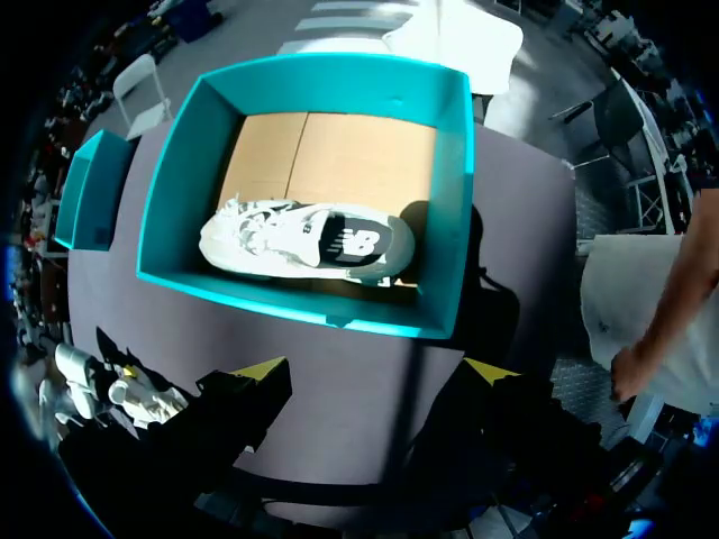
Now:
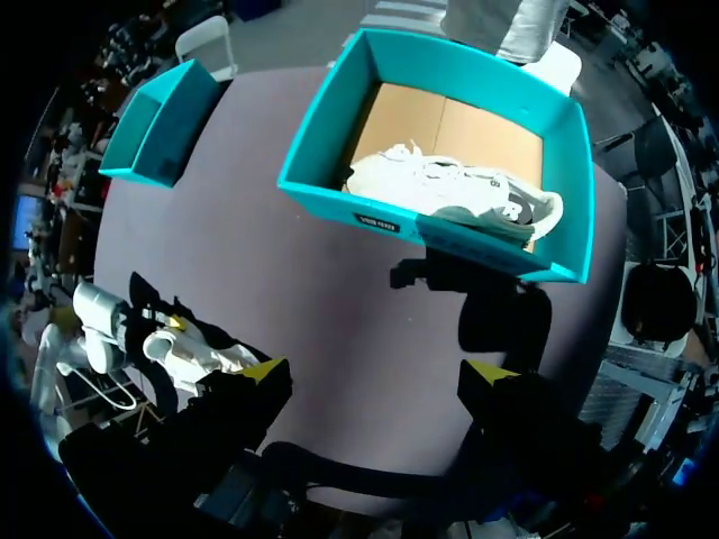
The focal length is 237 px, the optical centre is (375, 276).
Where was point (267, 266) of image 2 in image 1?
[176, 321]
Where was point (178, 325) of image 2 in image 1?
[130, 373]
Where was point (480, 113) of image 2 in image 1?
[348, 120]
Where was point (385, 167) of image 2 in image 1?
[217, 231]
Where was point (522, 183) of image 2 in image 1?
[366, 210]
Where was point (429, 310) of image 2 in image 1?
[303, 353]
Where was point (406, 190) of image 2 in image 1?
[232, 252]
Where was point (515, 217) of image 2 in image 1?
[369, 249]
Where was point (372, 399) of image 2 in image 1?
[278, 430]
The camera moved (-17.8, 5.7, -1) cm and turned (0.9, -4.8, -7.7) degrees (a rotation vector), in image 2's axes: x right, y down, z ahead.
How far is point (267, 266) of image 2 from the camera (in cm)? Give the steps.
Same point in image 1: (176, 321)
Lens distortion: too large to triangulate
Depth by eye ≈ 36.5 cm
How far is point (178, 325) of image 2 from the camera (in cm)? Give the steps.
Same point in image 1: (130, 373)
Lens distortion: too large to triangulate
Depth by eye ≈ 33.4 cm
